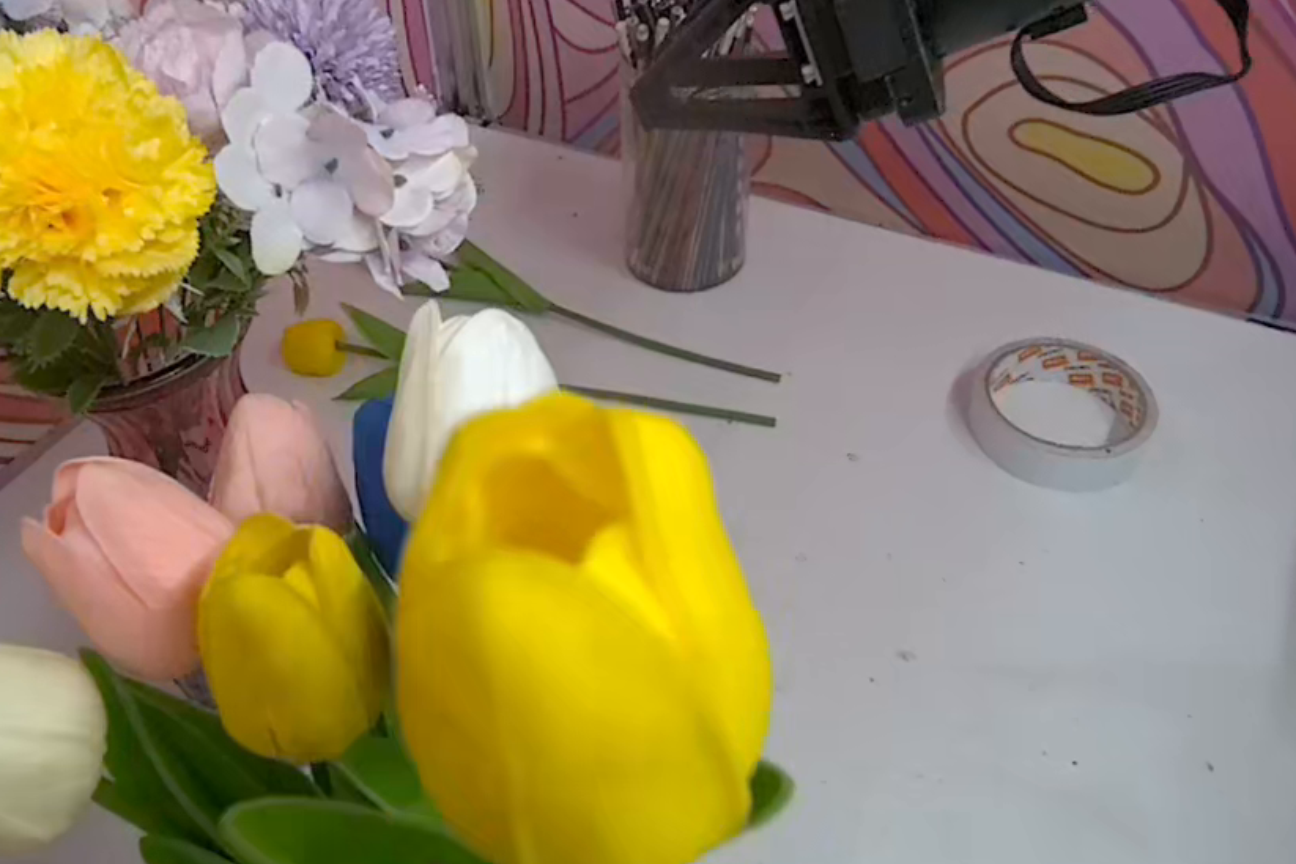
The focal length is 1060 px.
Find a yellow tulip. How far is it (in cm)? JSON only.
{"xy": [288, 603], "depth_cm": 17.5}
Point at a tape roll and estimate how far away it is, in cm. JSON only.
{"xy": [1044, 452], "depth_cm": 56.3}
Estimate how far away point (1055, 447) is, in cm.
56.1
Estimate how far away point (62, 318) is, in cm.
32.3
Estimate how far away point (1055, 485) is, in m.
0.568
